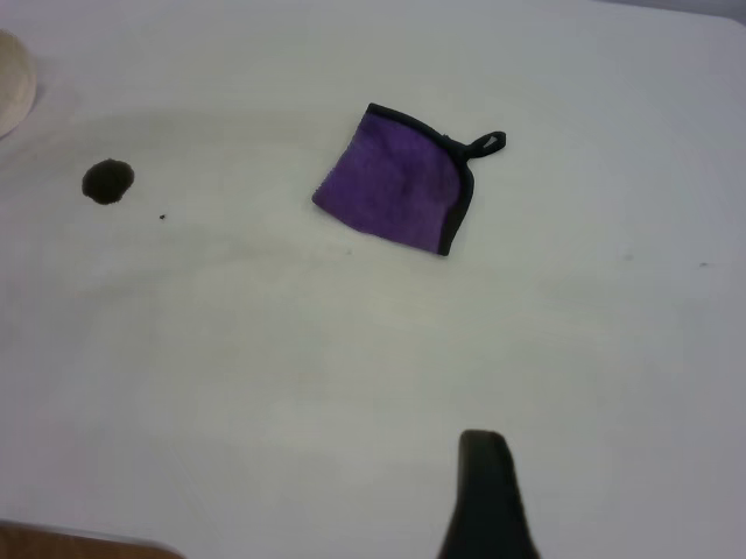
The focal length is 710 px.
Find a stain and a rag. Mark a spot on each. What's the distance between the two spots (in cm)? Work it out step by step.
Stain: pixel (106, 181), depth ≈ 58.9 cm
Rag: pixel (396, 192), depth ≈ 58.3 cm
Difference across the image ≈ 23.9 cm
Depth difference = 58.9 − 58.3 = 0.6 cm
Total distance = √(difference across the image² + depth difference²) = √(23.9² + 0.6²) = 23.9 cm
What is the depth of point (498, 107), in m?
0.64
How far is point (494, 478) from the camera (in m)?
0.10
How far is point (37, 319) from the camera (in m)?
0.52
